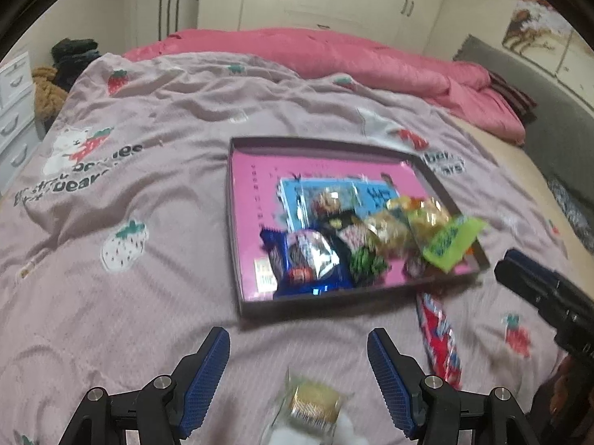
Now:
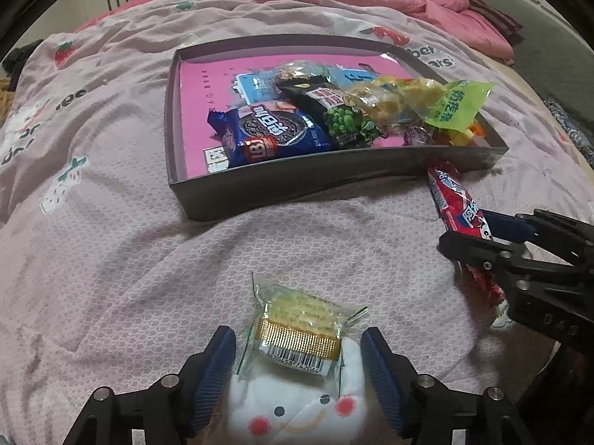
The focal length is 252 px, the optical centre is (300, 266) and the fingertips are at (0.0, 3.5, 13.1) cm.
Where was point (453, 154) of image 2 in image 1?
[439, 281]
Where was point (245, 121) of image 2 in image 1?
[291, 250]
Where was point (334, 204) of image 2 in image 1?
[344, 321]
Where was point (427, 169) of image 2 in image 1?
[417, 292]
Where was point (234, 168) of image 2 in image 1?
[286, 298]
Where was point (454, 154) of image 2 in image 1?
[440, 281]
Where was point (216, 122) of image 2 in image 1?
[267, 239]
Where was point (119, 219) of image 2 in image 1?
[189, 306]
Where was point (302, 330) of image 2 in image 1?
[316, 404]
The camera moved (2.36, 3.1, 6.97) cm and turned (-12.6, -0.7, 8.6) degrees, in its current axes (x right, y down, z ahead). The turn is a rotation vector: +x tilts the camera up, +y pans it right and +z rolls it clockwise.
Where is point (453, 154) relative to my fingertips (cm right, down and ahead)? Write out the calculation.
Match in image 1: (439, 281)
Lens distortion: too large to triangulate
Depth ≈ 15.5 cm
Right of the camera ≈ 11.9 cm
Down from the camera ≈ -8.7 cm
Offset = (right, down, depth) - fingertips = (11.9, -8.7, 15.5) - (0.0, 3.5, 13.1) = (11.9, -12.2, 2.4) cm
If I closed now, would that point be between the fingertips? no
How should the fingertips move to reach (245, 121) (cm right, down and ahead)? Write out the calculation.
Match in image 1: (291, 250)
Lens distortion: too large to triangulate
Depth ≈ 13.3 cm
Right of the camera ≈ -3.4 cm
Down from the camera ≈ -8.8 cm
Offset = (right, down, depth) - fingertips = (-3.4, -8.8, 13.3) - (0.0, 3.5, 13.1) = (-3.4, -12.3, 0.2) cm
If I closed now, would that point be between the fingertips? no
